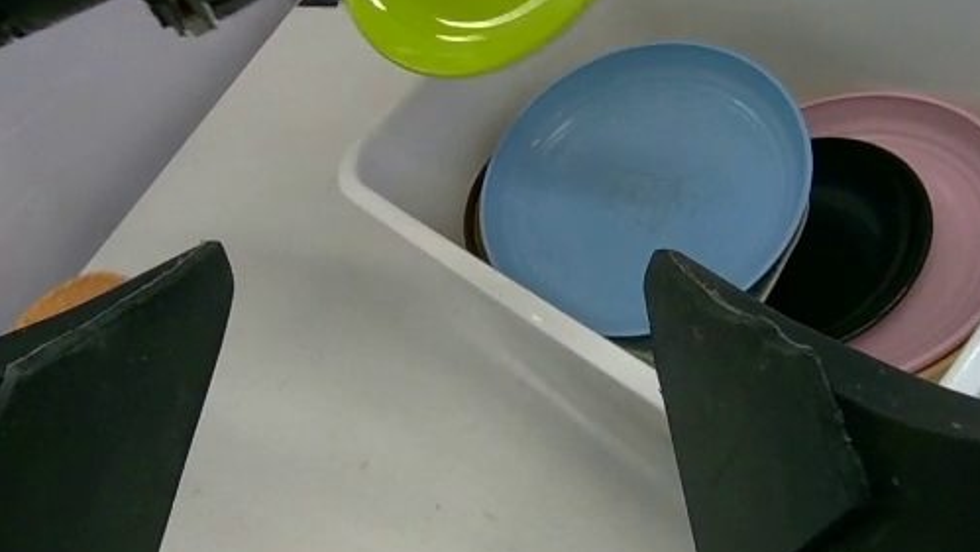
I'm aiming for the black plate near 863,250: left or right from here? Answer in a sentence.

In this image, the black plate near 863,250 sits on the gripper's right.

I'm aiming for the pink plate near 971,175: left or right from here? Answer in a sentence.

In this image, the pink plate near 971,175 sits on the gripper's right.

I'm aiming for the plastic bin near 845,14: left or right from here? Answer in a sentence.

In this image, the plastic bin near 845,14 sits on the gripper's right.

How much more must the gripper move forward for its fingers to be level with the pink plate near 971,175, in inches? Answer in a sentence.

The along-axis distance from the fingertips to the pink plate near 971,175 works out to 6.8 inches.

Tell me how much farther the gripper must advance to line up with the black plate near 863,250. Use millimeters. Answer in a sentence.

The gripper's remaining advance to be level with the black plate near 863,250 is 149 millimeters.

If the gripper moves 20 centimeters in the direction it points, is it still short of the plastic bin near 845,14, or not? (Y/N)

Y

